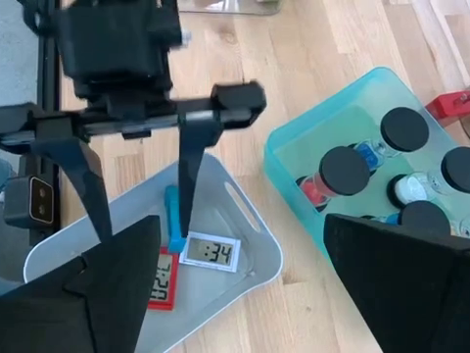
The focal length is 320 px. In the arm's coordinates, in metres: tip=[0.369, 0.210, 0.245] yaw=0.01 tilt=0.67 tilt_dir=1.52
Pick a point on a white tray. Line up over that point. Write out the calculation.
White tray: pixel (211, 288)
Spot straight below the gripper: (216, 262)
Gap right in the image ~ -0.005 m
Gap up in the image ~ -0.027 m
Image right, in the arm's axes = (cos(yaw), sin(yaw)) = (cos(0.01), sin(0.01)) = (1.000, 0.010)
Image up, in the arm's axes = (-sin(yaw), cos(yaw)) = (-0.010, 1.000)
Move = gap right * image right + gap up * image up = -0.005 * (1.000, 0.010) + (-0.027) * (-0.010, 1.000) = (-0.005, -0.027) m
New position = tip + move = (0.369, 0.210) + (-0.005, -0.027) = (0.364, 0.183) m
Length of the move = sqrt((-0.005)**2 + (-0.027)**2) = 0.027 m
Lined up before moving (within 0.02 m)? 0.027 >= 0.02, so no
